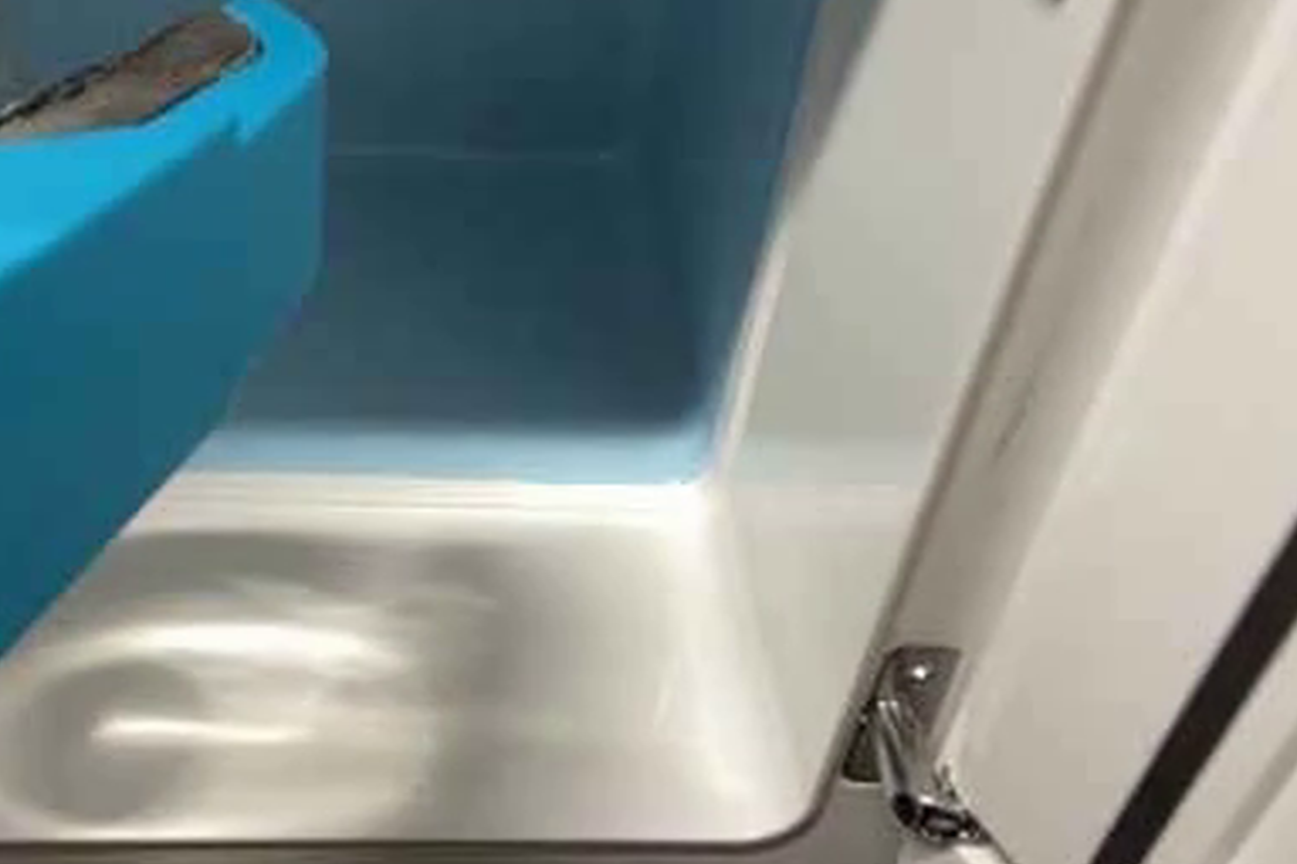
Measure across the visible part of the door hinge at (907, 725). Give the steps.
Physical span ≈ 3.0 cm
Edge pixels: (896, 648), (926, 846)
Apparent span = sqrt((926 - 896)^2 + (846 - 648)^2) = 200 px
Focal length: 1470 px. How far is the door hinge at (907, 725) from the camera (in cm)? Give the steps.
Depth = focal length * physical span / apparent span = 1470 * 3.0 / 200 = 22.1 cm
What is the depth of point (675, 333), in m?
0.346
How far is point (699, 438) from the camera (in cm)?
32.0
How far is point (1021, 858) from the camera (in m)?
0.216
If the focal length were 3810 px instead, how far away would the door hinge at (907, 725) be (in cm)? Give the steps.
Depth = focal length * physical span / apparent span = 3810 * 3.0 / 200 = 57.1 cm
